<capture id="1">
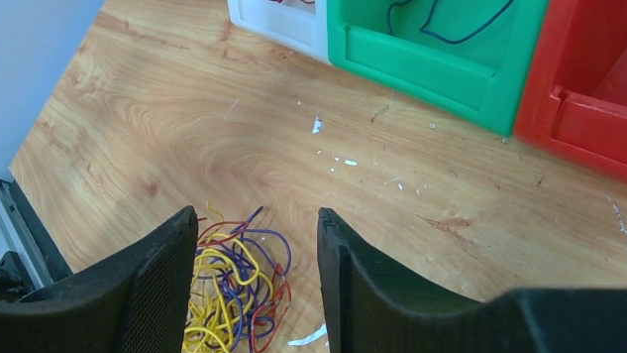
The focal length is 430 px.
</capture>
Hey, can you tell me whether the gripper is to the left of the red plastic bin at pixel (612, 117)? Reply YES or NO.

YES

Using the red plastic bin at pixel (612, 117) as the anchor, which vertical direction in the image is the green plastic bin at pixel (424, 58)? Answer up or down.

up

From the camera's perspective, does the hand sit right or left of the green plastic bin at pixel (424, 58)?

left

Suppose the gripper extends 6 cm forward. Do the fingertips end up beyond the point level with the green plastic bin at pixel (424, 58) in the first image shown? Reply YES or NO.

NO

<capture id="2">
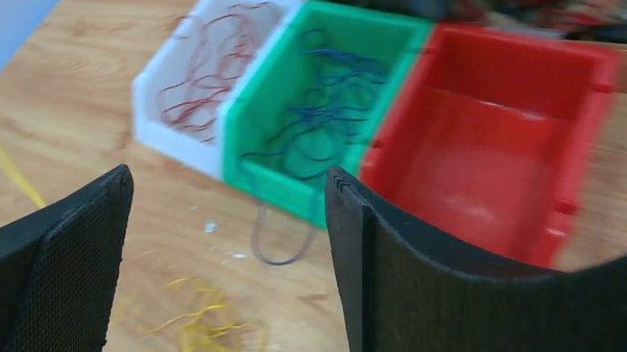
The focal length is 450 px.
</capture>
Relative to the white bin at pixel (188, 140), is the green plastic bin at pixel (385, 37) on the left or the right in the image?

right

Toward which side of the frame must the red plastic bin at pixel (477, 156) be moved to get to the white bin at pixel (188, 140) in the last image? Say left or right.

left

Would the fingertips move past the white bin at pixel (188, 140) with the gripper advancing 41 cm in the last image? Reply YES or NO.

YES

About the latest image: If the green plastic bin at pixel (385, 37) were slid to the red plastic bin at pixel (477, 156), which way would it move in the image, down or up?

down

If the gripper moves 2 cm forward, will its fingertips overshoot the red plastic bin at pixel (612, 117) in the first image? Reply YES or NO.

NO

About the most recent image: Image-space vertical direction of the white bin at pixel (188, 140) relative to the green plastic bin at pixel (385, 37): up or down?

down

